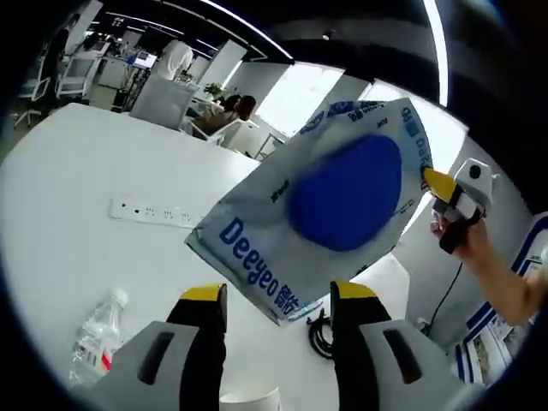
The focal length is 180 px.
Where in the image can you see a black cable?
(318, 336)

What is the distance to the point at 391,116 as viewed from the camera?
0.12 metres

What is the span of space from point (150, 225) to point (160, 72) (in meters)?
2.42

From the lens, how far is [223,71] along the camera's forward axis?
13.823 feet

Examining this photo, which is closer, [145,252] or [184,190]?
[145,252]

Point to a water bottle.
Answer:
(96, 334)

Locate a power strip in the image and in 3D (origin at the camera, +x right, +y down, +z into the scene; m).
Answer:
(154,212), at (-0.258, 0.018, 0.311)

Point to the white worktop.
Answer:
[77, 180]

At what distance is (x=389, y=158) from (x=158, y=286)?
330mm

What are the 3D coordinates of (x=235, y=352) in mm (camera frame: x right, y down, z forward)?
(-65, 220, 195)

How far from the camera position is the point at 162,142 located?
551 mm

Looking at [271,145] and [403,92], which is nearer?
[403,92]

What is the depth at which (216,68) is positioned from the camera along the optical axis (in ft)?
13.23

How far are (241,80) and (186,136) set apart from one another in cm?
556.4

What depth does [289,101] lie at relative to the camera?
137.97 inches

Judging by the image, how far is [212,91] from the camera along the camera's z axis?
2.79m

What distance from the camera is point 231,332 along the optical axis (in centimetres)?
22.2

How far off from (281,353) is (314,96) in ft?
12.49

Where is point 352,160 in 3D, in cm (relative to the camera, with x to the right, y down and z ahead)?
(5.4, -3.2, 12.1)

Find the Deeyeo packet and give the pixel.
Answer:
(330, 205)

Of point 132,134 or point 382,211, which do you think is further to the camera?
point 132,134

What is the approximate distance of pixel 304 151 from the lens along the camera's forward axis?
109mm
